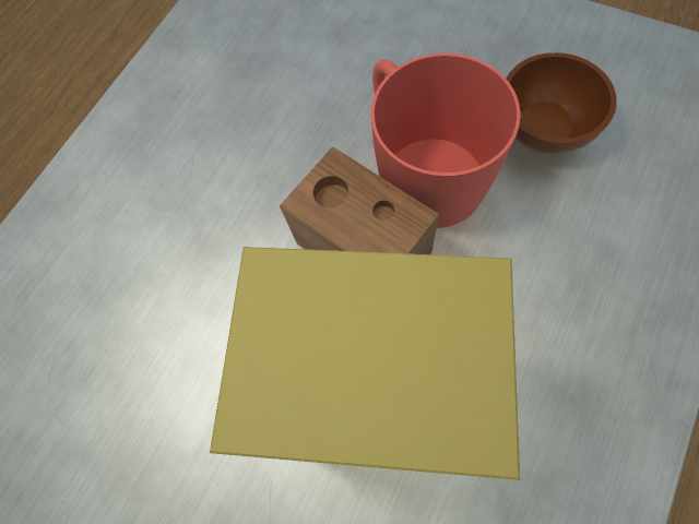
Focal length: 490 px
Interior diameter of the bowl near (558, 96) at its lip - 77 millimetres
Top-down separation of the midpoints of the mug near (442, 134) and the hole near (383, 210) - 72 millimetres
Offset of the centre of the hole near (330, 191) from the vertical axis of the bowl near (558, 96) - 196 millimetres
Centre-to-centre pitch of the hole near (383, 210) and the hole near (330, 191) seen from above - 39 millimetres
